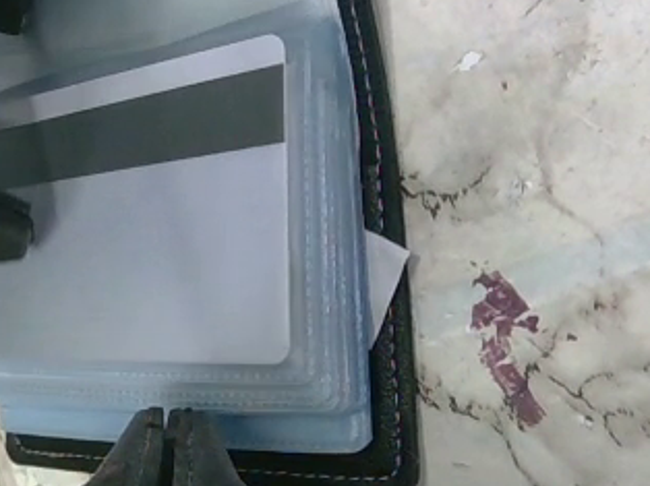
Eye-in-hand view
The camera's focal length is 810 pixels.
**Could you tell me how far apart pixel (350, 83) and pixel (54, 243) really are, in metres? Just the number.**
0.066

**Is the gap between the camera and pixel (350, 83) smaller than 0.07 metres? Write 1 for yes and 0 for no.**
0

**Depth reading at pixel (537, 327), in metres? Just the number.**
0.133

**What is the distance between pixel (270, 478) and pixel (342, 214), measured point to point, in metres? Just the number.**
0.052

**Is it more than 0.07 metres from the camera to pixel (270, 478)? Write 1 for yes and 0 for no.**
1

